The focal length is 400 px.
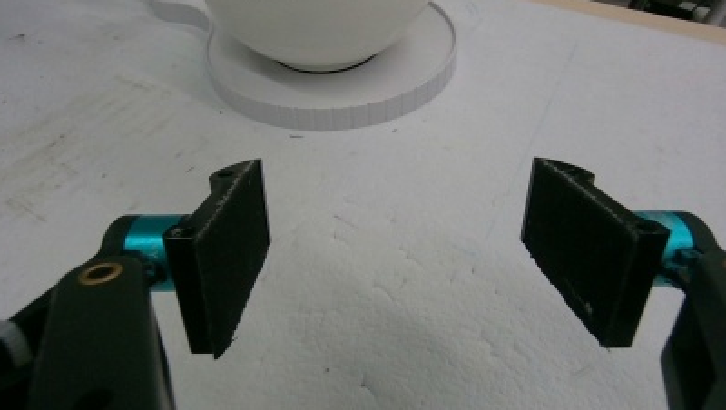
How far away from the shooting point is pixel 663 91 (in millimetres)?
237

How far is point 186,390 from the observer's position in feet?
0.45

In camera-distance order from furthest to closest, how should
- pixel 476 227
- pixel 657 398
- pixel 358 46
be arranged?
1. pixel 358 46
2. pixel 476 227
3. pixel 657 398

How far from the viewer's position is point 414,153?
208mm

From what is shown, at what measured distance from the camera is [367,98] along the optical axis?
218 millimetres

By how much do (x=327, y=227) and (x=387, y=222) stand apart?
0.089 feet

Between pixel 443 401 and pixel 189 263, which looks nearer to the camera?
pixel 189 263

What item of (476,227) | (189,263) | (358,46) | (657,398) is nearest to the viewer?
(189,263)

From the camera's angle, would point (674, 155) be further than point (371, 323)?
Yes

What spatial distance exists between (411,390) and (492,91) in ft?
0.60

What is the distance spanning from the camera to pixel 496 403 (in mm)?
131

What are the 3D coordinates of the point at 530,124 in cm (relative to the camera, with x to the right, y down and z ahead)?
(9.4, -4.5, 22.1)

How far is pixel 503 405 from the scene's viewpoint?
0.429ft

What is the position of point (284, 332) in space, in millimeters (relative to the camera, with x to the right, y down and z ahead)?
(-30, 48, 148)

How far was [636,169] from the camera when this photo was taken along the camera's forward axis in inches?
7.76

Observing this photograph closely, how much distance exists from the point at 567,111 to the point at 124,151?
25.0 centimetres

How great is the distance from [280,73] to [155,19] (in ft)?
0.51

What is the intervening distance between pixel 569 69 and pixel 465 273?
173mm

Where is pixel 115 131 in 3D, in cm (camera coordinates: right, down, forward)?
(-14.2, -4.2, 22.5)

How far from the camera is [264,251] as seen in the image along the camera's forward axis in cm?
11.4

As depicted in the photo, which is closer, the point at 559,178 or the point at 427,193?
the point at 559,178

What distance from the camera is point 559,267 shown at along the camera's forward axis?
3.69 inches

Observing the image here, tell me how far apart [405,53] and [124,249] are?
21.0 centimetres
